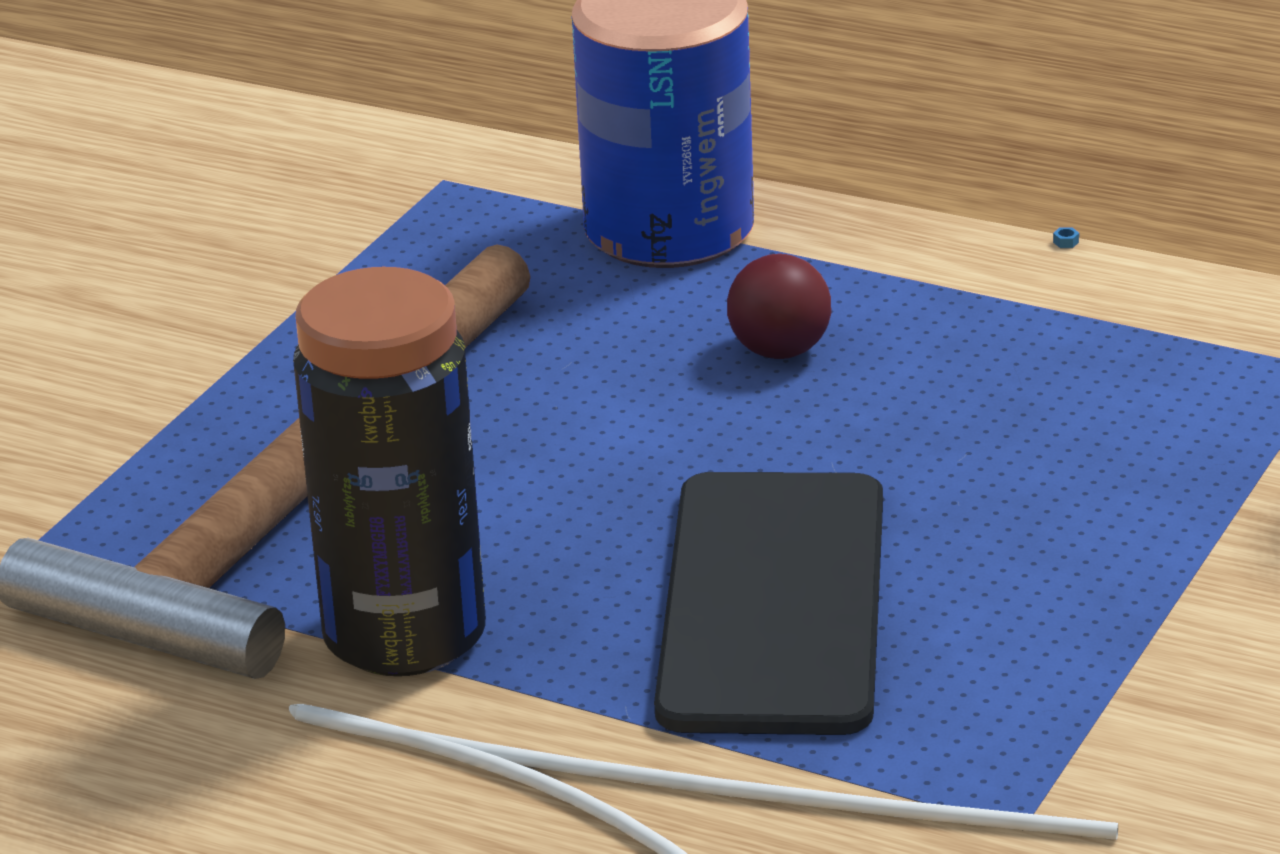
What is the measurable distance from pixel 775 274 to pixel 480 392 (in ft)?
0.423

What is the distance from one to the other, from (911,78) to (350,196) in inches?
70.32

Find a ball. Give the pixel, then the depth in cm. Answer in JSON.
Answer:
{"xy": [779, 306], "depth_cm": 153.8}

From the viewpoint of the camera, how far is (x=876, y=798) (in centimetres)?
130.7

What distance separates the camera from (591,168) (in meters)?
1.623

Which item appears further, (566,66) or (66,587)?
(566,66)

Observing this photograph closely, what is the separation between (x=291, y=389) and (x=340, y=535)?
0.712 ft

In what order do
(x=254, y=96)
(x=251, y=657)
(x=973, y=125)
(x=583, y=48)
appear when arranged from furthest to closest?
(x=973, y=125) > (x=254, y=96) > (x=583, y=48) > (x=251, y=657)

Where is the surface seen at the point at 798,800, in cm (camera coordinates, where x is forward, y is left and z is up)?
(131.2, -5.4, -12.8)

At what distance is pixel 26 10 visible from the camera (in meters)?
3.632

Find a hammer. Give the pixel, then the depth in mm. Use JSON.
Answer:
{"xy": [216, 537], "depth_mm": 1431}

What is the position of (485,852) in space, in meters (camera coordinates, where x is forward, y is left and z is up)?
(1.300, 0.053, -0.145)

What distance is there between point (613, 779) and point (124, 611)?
0.199 meters

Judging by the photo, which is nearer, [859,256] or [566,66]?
[859,256]

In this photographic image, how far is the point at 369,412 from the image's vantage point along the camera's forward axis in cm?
132.1

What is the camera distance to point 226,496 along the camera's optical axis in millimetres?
1448

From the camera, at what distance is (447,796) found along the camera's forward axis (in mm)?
1327

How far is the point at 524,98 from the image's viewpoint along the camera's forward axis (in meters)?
3.434

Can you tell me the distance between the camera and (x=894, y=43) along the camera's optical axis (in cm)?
349.6
